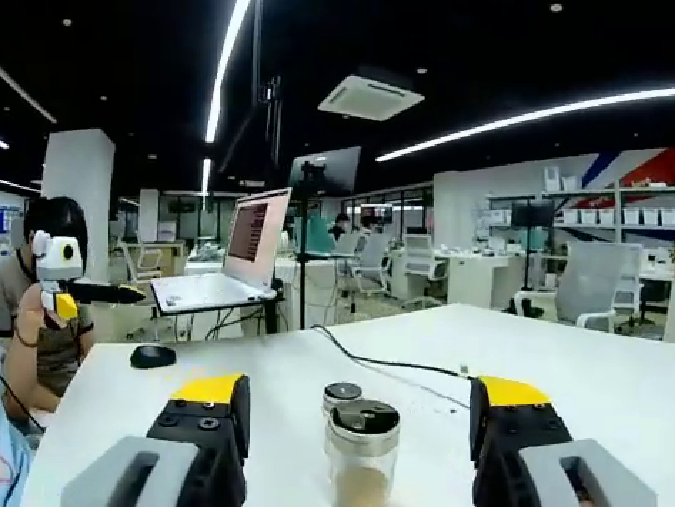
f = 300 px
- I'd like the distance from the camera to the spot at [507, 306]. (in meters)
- 3.43 m
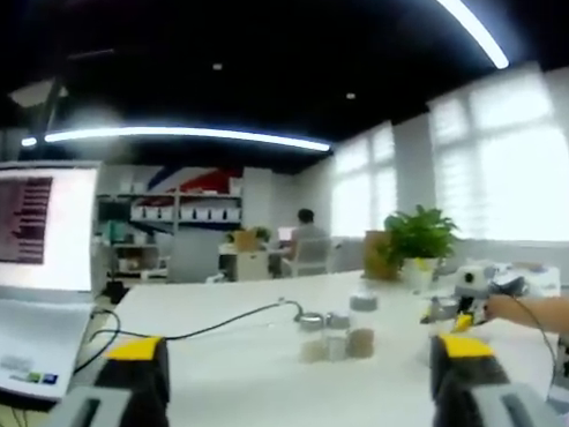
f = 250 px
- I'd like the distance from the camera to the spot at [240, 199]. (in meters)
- 5.39 m
